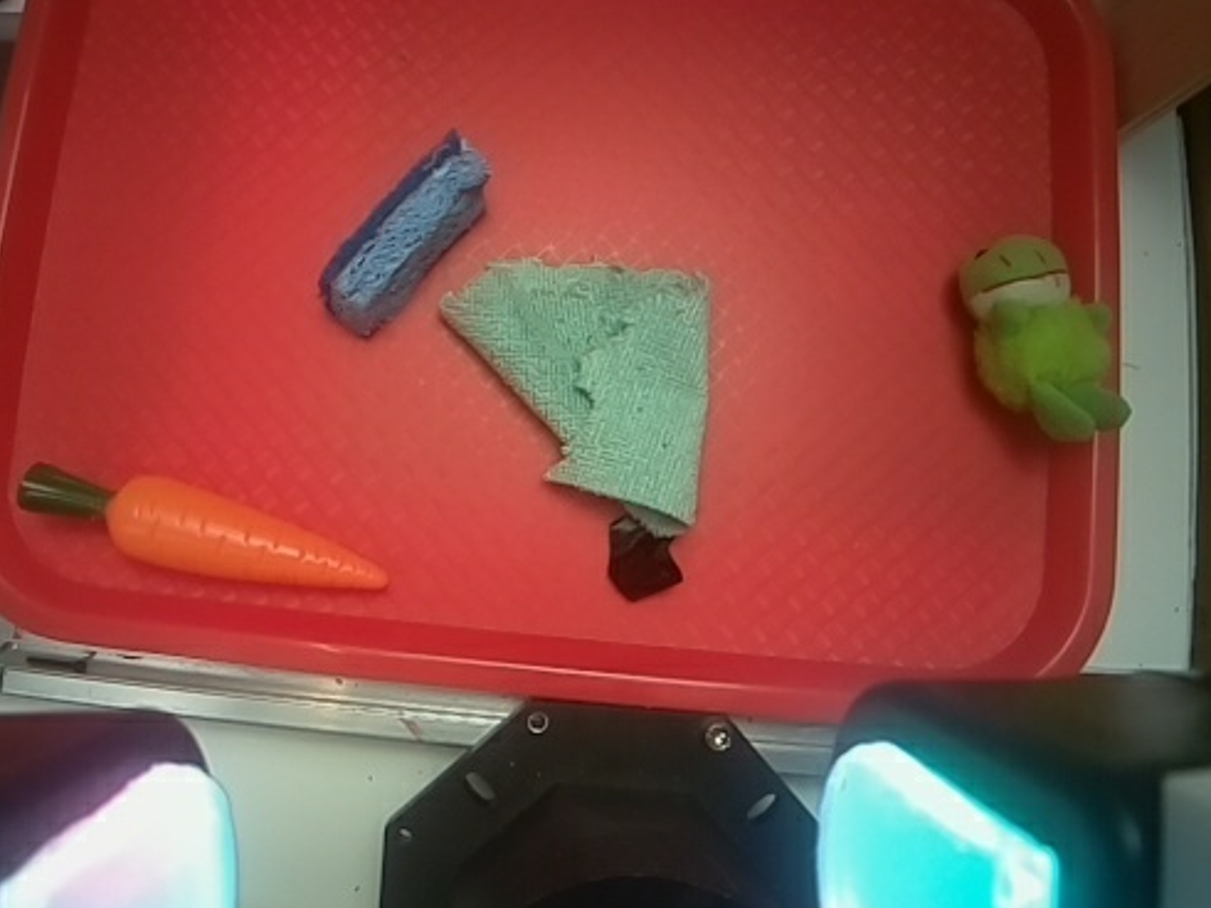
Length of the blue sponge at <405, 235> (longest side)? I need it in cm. Probably 7.3 centimetres.
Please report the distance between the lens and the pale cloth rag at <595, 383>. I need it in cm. Looks like 27.3 centimetres.
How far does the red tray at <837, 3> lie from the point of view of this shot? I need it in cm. About 30.1 centimetres from the camera.
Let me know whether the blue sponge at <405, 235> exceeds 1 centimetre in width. yes
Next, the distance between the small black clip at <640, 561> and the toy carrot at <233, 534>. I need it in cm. About 13.5 centimetres apart.
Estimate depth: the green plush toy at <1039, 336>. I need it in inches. 10.2 inches, roughly.
